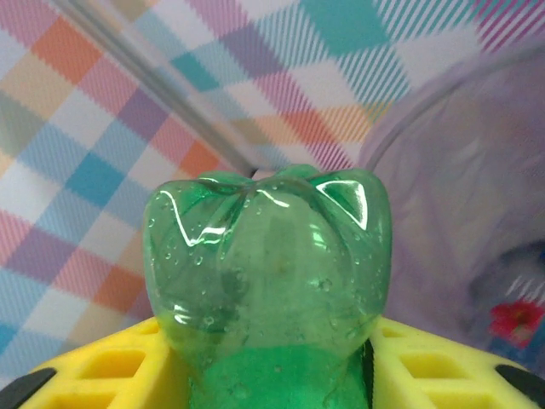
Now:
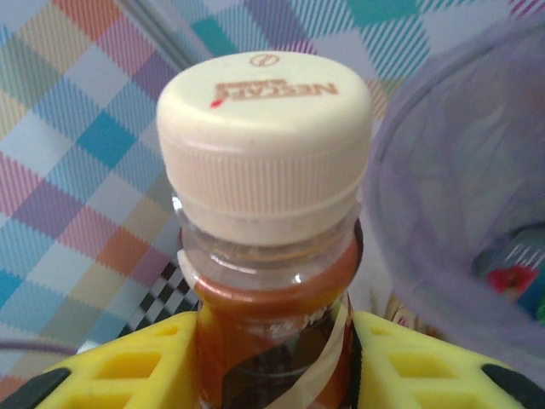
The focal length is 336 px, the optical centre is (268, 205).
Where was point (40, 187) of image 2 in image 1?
[29, 235]
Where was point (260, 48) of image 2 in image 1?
[240, 81]
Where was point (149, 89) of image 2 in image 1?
[135, 126]
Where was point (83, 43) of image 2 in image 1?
[65, 88]
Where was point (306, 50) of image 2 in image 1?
[285, 81]
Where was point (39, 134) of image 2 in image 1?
[26, 182]
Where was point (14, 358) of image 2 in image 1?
out of view
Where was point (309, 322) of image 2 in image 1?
moved
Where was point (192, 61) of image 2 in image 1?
[177, 95]
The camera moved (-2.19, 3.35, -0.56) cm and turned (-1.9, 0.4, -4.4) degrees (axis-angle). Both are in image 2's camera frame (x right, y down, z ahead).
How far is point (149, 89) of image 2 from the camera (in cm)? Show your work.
In image 1: (135, 126)
Lens distortion: small
Corrected for the turn = (135, 126) rotated by (1.9, -0.4, 4.4) degrees = (138, 104)
Parallax in y = 104 - 89 = 15 px
Pixels from centre = 104 - 205 = -101 px
Depth = (focal length * move down - pixels from centre * move ahead) / parallax = (336 * 3.35 - (-101) * (-0.56)) / 15 = (1125.6 - 56.56) / 15 = 1069.04 / 15 = 71.3 cm
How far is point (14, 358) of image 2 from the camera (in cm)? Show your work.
In image 1: out of view, so can't triangulate
Depth by eye ~ 63.9 cm
